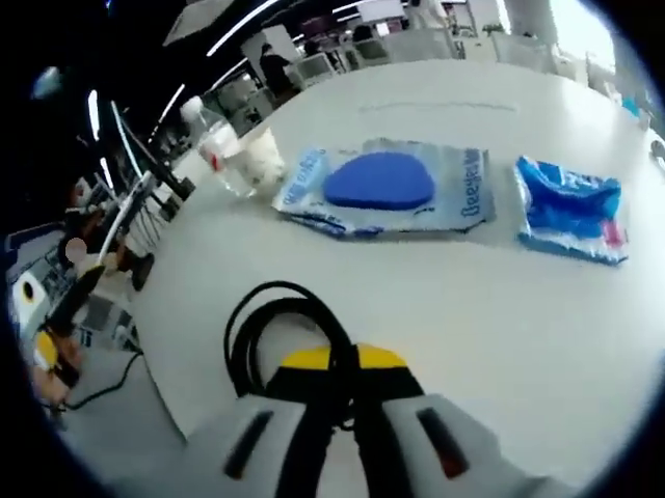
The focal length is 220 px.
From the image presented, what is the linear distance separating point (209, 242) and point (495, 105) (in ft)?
1.659

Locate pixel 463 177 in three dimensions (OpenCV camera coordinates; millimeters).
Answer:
(104, -60, 155)

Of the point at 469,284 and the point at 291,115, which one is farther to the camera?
the point at 291,115

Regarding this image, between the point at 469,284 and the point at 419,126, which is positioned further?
the point at 419,126

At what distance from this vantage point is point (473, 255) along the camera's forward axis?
131 mm

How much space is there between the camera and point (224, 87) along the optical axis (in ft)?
11.549

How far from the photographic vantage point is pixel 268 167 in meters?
0.234

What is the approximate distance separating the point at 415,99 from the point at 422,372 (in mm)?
418

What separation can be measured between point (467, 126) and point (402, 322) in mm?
261

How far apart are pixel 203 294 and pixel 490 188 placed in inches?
12.12

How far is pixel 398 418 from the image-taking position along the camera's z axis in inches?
2.04

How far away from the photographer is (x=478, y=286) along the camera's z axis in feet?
0.388

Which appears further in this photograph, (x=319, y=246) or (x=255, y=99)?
(x=255, y=99)

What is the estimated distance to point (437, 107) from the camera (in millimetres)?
271

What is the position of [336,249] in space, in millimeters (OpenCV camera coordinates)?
(-3, 0, 181)

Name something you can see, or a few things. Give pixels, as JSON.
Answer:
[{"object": "black cable", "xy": [273, 325]}]

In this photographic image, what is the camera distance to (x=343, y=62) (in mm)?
2404

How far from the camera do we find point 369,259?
0.534ft
